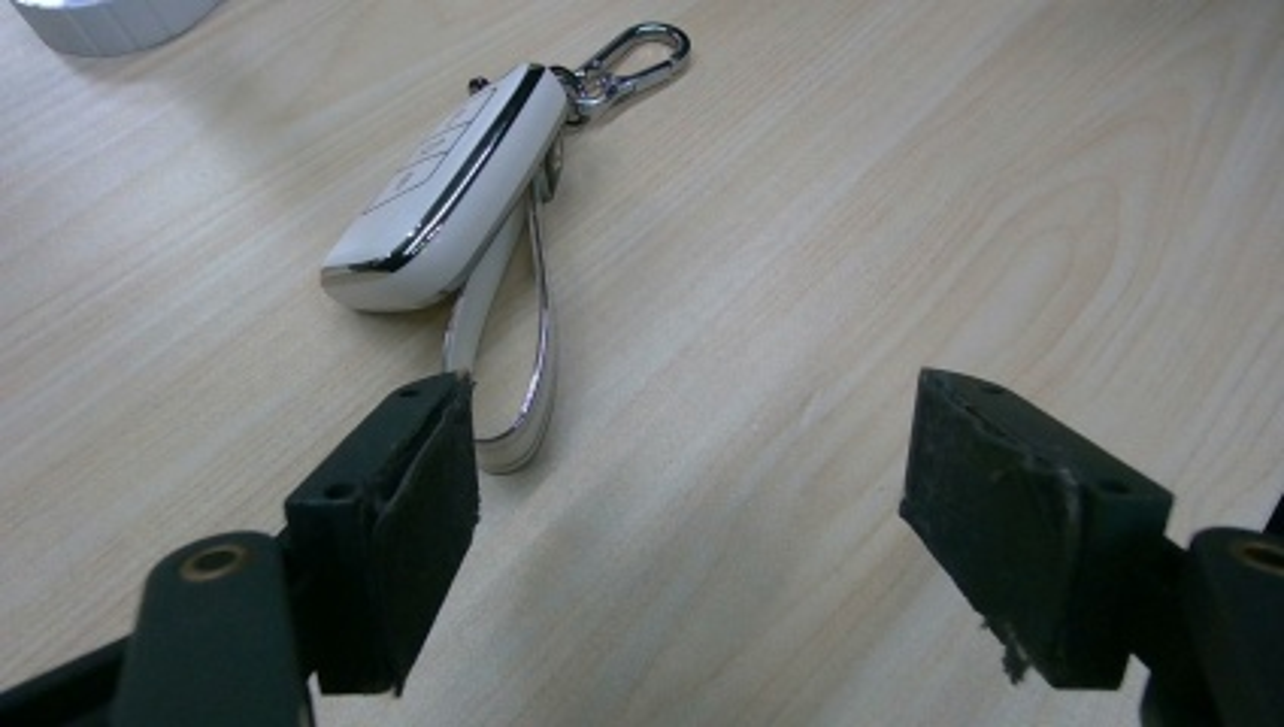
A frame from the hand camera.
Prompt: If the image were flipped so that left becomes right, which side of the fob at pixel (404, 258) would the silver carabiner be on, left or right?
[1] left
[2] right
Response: [1] left

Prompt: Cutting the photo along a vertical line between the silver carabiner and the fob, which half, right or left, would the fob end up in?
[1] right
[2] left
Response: [2] left

